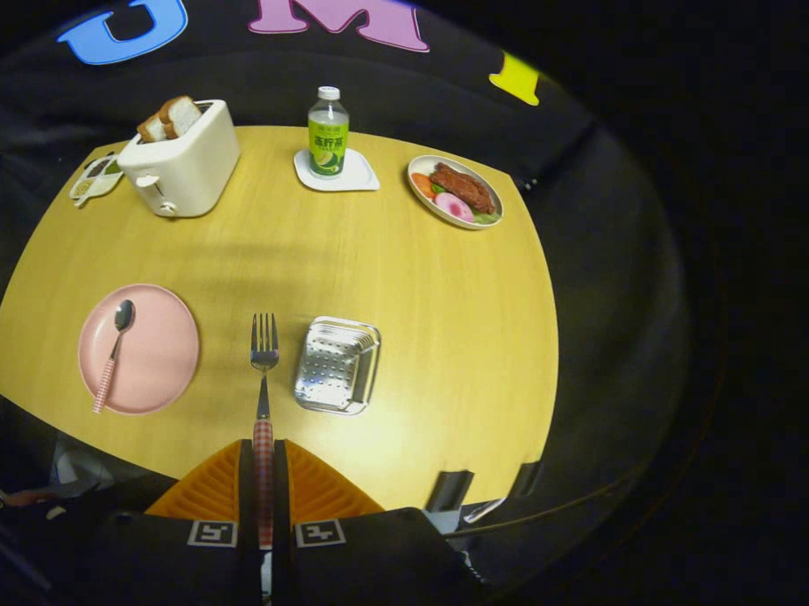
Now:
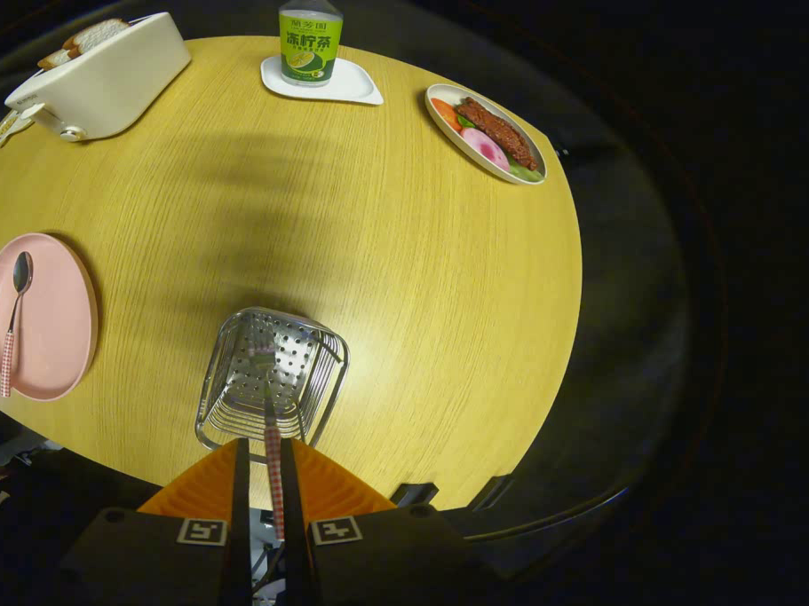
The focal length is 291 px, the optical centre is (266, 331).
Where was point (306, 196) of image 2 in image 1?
[338, 267]
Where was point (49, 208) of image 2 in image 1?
[147, 269]
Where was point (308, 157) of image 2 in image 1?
[336, 238]
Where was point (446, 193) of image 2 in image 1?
[429, 252]
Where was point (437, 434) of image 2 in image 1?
[459, 423]
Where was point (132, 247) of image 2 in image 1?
[224, 302]
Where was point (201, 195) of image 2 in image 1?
[271, 268]
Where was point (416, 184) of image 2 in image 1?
[408, 249]
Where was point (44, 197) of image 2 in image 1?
[141, 262]
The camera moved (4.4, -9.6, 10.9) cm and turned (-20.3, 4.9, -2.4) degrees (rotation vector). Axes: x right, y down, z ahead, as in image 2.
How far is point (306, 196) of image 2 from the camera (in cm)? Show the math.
Match in image 1: (338, 267)
Lens distortion: too large to triangulate
Depth by eye ≈ 24.2 cm
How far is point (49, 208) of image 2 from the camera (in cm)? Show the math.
Match in image 1: (147, 269)
Lens distortion: too large to triangulate
Depth by eye ≈ 25.8 cm
